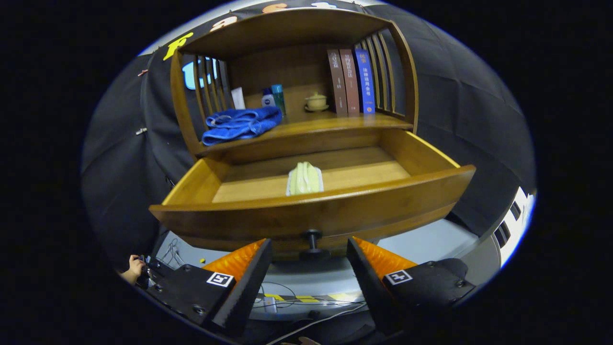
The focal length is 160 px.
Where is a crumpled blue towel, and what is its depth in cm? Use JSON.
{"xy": [241, 124], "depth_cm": 32.4}
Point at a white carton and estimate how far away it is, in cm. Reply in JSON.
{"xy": [238, 97], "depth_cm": 45.5}
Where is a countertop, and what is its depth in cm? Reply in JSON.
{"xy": [335, 125], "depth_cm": 32.1}
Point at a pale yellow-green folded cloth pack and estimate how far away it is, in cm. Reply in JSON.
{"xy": [305, 178], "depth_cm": 30.2}
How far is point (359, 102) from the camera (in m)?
0.425
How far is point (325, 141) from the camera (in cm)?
44.3
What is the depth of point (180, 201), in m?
0.225
